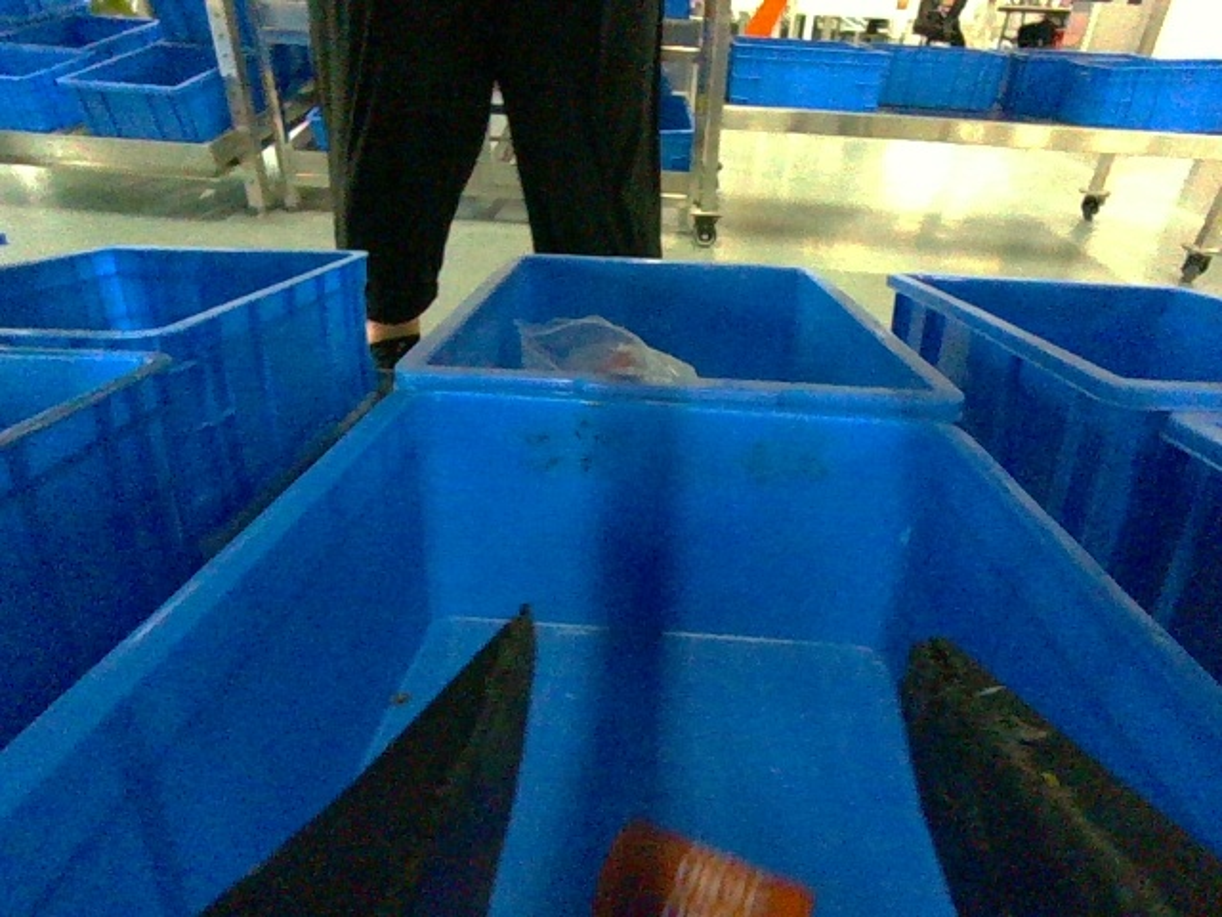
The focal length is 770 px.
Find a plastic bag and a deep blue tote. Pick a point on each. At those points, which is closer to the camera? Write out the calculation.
Plastic bag: at (592, 348), depth: about 69.4 cm
Deep blue tote: at (632, 490), depth: about 45.4 cm
Compare the depths: 45.4 < 69.4
Closer to the camera: deep blue tote
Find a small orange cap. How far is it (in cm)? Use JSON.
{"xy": [699, 883], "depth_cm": 28.4}
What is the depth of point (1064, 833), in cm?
6.8
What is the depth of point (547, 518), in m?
0.462
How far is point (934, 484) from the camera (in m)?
0.422
